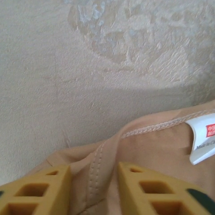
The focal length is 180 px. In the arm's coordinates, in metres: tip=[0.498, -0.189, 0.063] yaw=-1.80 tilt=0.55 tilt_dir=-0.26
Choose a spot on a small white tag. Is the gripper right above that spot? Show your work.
Small white tag: pixel (207, 139)
Where the gripper would land: (92, 169)
Offset right in the picture ≈ 0.069 m
Offset up in the picture ≈ 0.016 m
Picture right, in the arm's axes = (cos(yaw), sin(yaw)) = (cos(-1.80), sin(-1.80)) = (-0.227, -0.974)
Picture up, in the arm's axes = (-sin(yaw), cos(yaw)) = (0.974, -0.227)
Move = offset right × picture right + offset up × picture up = 0.069 × (-0.227, -0.974) + 0.016 × (0.974, -0.227) = (0.000, -0.071) m
Goal = tip + move = (0.498, -0.189) + (0.000, -0.071) = (0.498, -0.260) m
Length of the move = √(0.000² + (-0.071)²) = 0.071 m
Lined up (within 0.02 m)? 0.071 ≥ 0.02, so no
